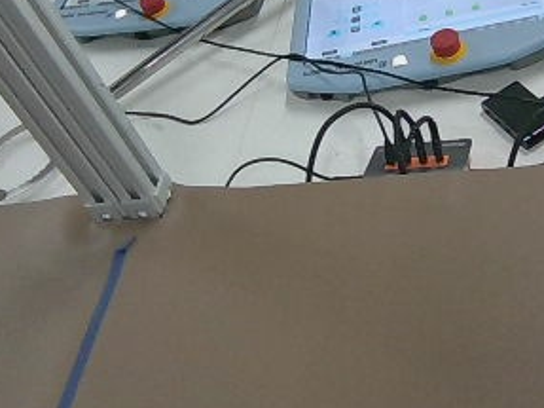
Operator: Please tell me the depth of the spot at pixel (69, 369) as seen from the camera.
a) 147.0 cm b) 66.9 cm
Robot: b
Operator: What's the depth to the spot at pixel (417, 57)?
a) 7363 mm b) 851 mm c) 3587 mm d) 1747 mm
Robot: b
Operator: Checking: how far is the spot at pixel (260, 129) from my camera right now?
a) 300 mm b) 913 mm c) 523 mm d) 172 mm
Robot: b
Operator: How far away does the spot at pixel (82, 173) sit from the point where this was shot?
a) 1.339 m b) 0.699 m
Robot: b
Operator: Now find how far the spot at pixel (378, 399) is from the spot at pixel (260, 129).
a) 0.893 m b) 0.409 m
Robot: b
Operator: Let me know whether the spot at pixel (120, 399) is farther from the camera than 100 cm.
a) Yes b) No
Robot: b
